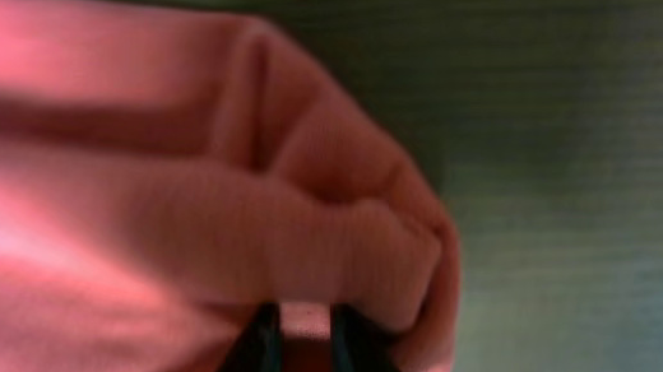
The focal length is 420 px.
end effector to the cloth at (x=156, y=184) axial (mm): 14
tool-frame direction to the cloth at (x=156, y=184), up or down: up
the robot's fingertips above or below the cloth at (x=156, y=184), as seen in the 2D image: below
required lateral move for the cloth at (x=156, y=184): left
